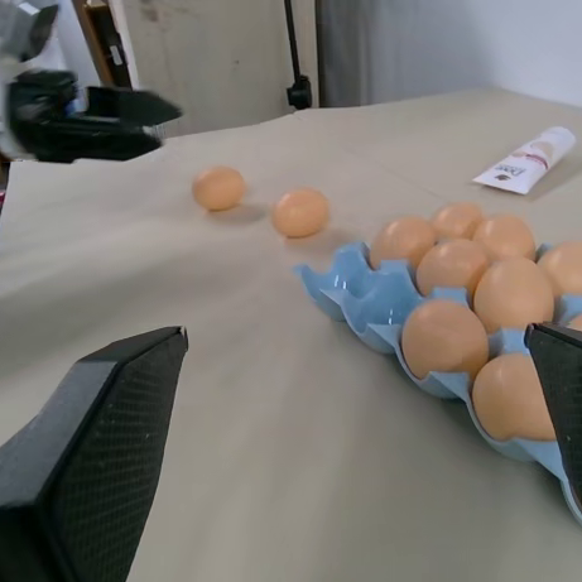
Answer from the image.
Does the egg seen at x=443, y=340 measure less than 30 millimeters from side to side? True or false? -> False
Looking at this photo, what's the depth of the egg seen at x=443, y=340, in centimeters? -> Approximately 25.4 centimeters.
